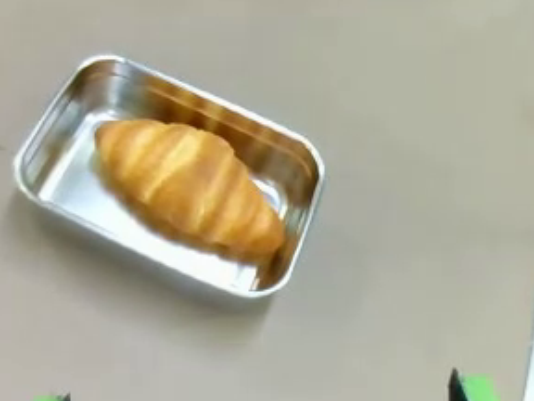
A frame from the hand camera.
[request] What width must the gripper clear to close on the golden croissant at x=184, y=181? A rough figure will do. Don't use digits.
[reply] seventy-four millimetres
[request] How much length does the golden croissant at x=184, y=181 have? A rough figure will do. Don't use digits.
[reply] one hundred thirty millimetres
